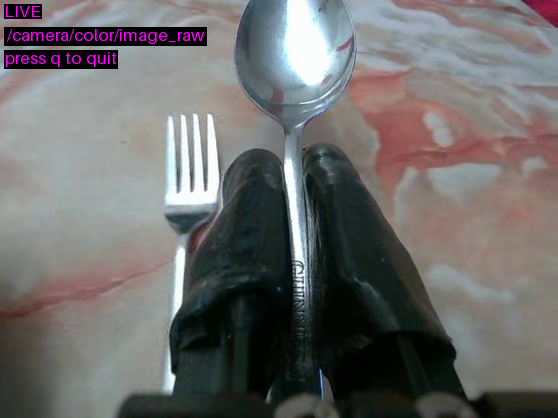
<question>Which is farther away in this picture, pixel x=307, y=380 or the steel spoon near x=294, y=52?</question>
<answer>I'd go with the steel spoon near x=294, y=52.</answer>
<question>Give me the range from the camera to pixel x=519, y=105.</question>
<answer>That's 0.205 m.</answer>
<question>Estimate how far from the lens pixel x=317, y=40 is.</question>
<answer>Maybe 0.114 m.</answer>
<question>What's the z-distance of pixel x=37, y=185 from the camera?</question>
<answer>0.167 m or so.</answer>
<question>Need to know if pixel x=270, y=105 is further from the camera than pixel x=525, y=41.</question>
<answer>No.</answer>
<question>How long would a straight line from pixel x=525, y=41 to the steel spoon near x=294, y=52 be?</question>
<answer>Just about 0.224 m.</answer>
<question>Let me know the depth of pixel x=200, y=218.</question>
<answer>I'd estimate 0.148 m.</answer>
